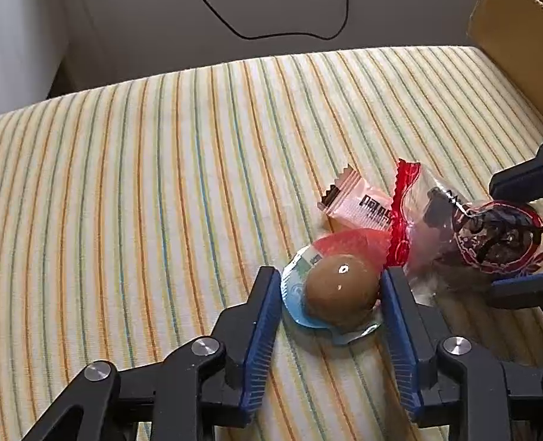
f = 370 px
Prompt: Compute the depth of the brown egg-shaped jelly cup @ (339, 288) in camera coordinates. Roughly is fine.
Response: Judging by eye, the brown egg-shaped jelly cup @ (339, 288) is 11cm from the camera.

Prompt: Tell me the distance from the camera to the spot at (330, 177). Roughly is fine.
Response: The camera's distance to the spot at (330, 177) comes out to 15cm.

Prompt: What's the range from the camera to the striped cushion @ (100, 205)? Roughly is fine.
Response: The striped cushion @ (100, 205) has a depth from the camera of 15cm.

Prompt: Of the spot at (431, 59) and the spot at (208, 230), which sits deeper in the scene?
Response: Of the two, the spot at (431, 59) and the spot at (208, 230), the farther is the spot at (431, 59).

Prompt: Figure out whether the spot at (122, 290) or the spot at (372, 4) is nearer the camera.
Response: Comparing the spot at (372, 4) and the spot at (122, 290), the smaller distance from the camera belongs to the spot at (122, 290).

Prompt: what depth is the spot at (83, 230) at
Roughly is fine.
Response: The z-distance from the camera to the spot at (83, 230) is 14cm.

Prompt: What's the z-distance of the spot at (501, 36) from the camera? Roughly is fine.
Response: The distance from the camera to the spot at (501, 36) is 18cm.

